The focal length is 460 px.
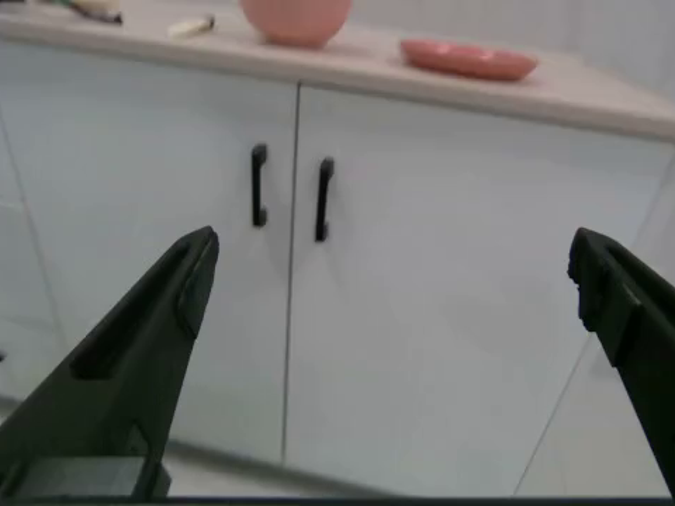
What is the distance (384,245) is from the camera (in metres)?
0.548

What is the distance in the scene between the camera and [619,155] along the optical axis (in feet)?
1.431

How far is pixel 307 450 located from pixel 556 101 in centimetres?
63.8

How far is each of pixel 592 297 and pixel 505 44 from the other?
96.7 centimetres

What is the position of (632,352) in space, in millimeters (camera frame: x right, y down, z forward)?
(61, 21, 91)

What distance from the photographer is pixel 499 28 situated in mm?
917

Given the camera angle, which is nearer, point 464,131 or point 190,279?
point 190,279

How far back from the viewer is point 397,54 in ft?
2.024

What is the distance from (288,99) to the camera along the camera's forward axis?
49.0 centimetres

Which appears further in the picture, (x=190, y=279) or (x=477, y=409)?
(x=477, y=409)

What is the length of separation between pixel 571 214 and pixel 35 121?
25.12 inches

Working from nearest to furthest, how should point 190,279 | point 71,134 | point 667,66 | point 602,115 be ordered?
point 190,279, point 602,115, point 71,134, point 667,66

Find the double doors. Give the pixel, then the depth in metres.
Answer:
[142, 155], 0.569 metres

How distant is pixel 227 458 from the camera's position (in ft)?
2.942

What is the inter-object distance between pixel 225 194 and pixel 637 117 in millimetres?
447

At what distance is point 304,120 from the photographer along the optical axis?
1.634 ft

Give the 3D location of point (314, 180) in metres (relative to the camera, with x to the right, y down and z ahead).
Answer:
(-0.027, -0.082, 0.530)

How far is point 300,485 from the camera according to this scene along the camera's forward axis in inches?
33.75
